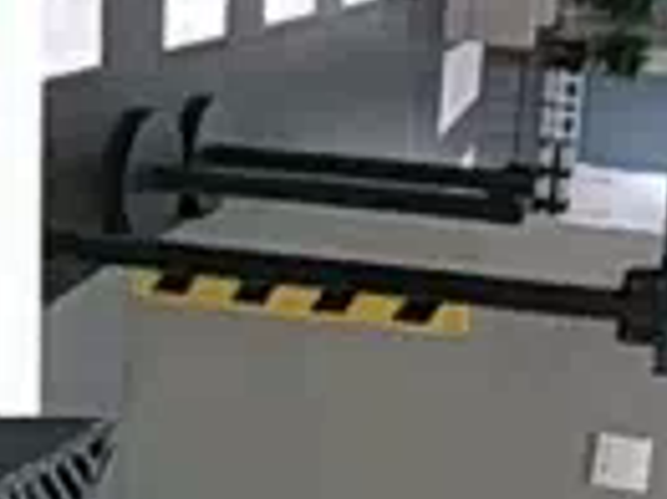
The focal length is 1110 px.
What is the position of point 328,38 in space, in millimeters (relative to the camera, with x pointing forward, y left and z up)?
(4003, 10, 771)

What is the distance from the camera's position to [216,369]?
2619 mm

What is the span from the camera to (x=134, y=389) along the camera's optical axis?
2679 millimetres

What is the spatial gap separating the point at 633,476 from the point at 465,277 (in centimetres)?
102.1

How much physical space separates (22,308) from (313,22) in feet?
10.691

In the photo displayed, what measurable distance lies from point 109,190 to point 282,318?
46.9 centimetres

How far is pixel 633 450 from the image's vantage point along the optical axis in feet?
7.982

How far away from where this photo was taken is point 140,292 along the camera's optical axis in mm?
2617

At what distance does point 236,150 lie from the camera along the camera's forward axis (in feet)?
8.709

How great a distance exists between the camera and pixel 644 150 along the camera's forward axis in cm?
1196.8

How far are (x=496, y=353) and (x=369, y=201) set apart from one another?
441 millimetres

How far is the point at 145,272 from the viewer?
259.8 cm

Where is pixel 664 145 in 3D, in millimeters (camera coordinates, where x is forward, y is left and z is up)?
(11911, -3703, 1158)

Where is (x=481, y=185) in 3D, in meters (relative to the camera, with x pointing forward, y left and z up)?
(2.468, -0.337, 0.145)

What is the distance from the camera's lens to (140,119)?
100.21 inches

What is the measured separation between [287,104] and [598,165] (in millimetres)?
9105

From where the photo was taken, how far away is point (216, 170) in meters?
2.560
